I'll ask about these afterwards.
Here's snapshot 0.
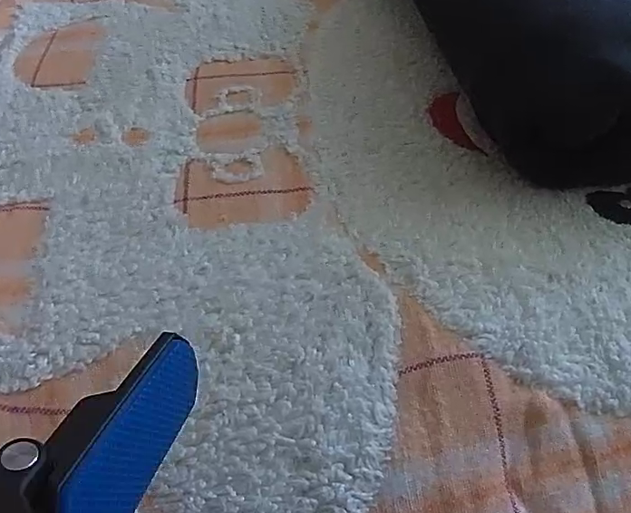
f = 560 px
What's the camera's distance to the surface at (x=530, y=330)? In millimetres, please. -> 160 millimeters
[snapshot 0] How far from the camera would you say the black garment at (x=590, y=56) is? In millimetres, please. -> 168 millimeters
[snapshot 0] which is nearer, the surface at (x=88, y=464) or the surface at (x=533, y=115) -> the surface at (x=88, y=464)
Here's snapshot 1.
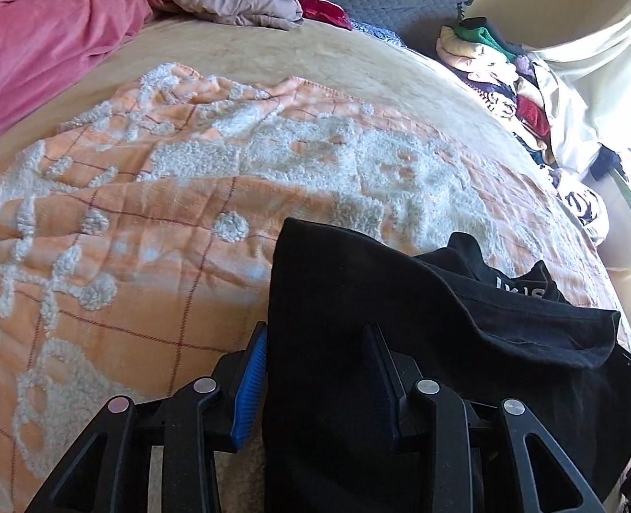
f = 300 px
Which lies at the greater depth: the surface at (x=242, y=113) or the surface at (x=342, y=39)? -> the surface at (x=342, y=39)
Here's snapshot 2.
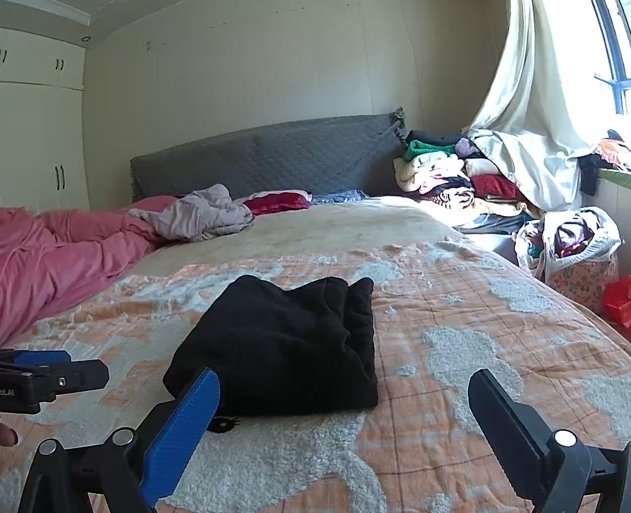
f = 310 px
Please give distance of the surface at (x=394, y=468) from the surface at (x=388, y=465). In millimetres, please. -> 5 millimeters
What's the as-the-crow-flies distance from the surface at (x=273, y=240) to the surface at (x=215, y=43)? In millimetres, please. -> 2242 millimeters
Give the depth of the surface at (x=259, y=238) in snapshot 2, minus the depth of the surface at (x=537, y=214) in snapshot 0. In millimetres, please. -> 926 millimeters
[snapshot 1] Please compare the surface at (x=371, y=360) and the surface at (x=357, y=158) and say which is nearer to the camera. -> the surface at (x=371, y=360)
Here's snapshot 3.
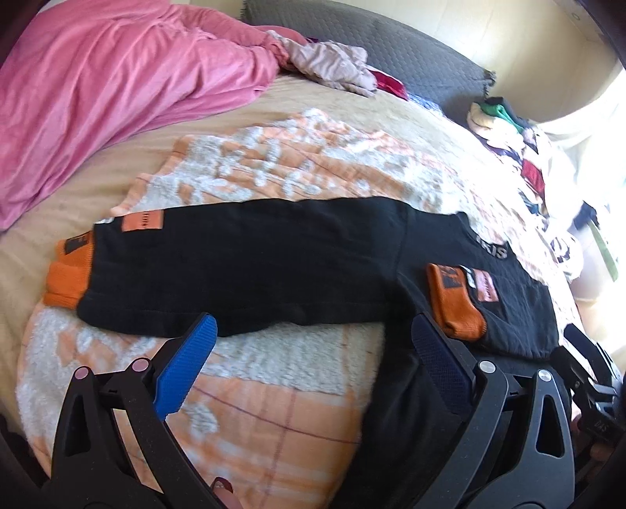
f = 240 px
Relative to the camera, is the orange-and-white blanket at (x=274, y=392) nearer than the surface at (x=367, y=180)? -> yep
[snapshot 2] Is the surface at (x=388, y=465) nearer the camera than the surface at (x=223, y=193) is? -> yep
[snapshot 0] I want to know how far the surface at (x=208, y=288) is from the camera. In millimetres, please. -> 165 millimeters
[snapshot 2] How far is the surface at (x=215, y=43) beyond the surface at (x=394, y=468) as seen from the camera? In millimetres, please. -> 1964 millimeters
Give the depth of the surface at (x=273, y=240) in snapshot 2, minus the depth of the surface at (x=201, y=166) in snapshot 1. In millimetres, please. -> 853 millimeters
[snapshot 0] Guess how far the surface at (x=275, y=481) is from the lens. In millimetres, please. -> 131 millimeters
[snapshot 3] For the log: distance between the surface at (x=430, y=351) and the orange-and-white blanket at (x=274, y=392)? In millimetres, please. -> 103 millimeters
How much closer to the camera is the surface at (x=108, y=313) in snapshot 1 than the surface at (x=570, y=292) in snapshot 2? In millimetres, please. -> 913 millimeters
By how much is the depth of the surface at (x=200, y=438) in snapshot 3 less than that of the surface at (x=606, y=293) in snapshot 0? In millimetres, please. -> 69 millimeters
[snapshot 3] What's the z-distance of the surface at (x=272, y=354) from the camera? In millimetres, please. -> 161 millimeters
